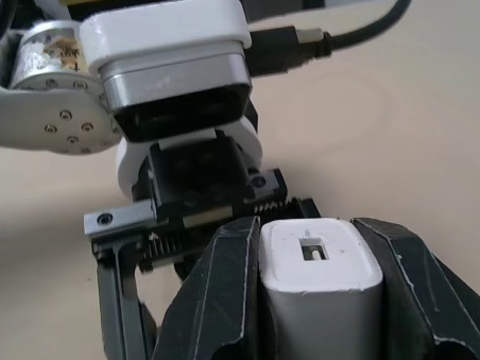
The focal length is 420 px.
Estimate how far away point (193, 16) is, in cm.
11.2
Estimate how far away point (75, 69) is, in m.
0.200
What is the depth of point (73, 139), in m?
0.224
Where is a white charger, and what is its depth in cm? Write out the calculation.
Position in the image: (321, 300)
Opposite edges: (272, 323), (380, 320)
Apparent span = √((380 - 272)² + (323 - 320)²) = 108 px
Real span ≈ 1.8 cm
Distance = focal length · real span / apparent span = 420 · 1.8 / 108 = 7.0 cm
